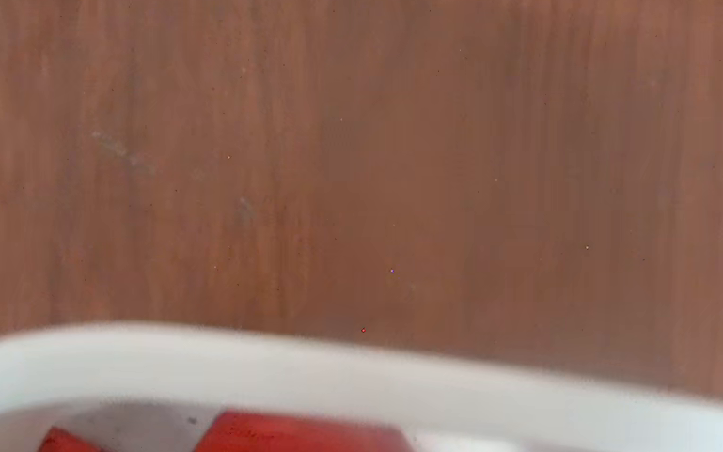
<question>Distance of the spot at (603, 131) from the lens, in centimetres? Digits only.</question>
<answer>12.8</answer>
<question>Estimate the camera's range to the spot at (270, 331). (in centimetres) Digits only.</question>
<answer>12.4</answer>
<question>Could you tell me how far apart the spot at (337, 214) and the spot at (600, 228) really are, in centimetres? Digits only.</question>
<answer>5.3</answer>
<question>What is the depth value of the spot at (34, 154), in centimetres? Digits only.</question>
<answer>12.1</answer>
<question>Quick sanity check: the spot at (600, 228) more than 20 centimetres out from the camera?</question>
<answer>no</answer>
